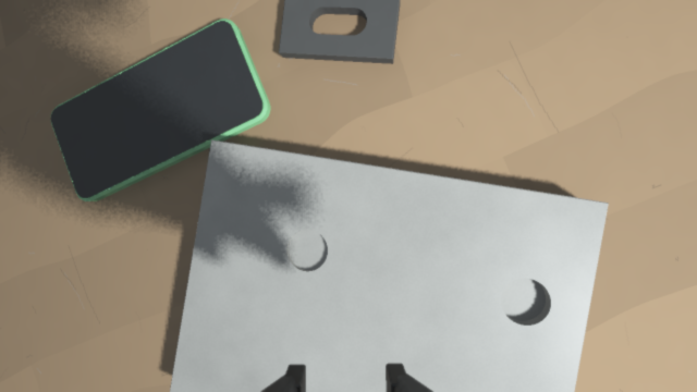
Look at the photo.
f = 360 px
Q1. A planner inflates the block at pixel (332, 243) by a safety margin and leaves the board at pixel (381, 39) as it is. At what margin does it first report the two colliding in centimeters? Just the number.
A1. 5.8

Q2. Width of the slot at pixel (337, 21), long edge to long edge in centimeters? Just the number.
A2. 1.6

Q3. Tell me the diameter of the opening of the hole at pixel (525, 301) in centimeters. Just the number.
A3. 2.3

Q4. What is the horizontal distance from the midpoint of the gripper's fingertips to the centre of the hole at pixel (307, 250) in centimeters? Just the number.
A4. 4.6

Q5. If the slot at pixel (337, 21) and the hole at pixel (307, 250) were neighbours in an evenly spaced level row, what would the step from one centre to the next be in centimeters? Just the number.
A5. 13.0

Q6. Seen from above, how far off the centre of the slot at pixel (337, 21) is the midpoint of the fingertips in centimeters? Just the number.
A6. 16.3

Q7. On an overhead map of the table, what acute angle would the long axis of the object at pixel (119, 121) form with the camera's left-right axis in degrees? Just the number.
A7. 23

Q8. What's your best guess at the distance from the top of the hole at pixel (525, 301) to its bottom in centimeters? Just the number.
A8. 0.7

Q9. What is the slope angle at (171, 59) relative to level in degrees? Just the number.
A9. 0

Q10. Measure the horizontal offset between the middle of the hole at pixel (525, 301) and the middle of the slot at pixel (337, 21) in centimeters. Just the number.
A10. 17.9

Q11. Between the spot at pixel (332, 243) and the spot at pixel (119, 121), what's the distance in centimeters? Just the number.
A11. 15.9

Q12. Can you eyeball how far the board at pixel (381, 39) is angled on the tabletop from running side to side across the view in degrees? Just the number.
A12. 7

